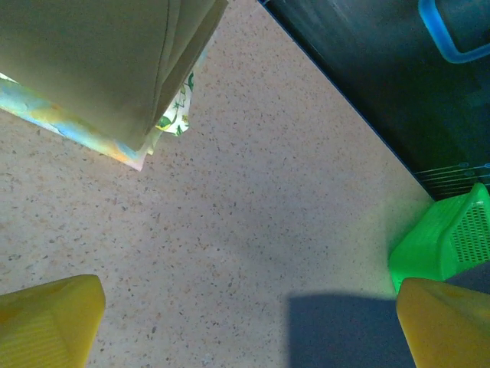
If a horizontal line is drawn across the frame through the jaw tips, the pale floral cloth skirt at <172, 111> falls above it.
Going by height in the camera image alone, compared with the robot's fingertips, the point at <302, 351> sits lower.
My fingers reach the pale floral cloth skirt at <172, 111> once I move 0.06 metres left, 0.02 metres up and 0.17 metres forward.
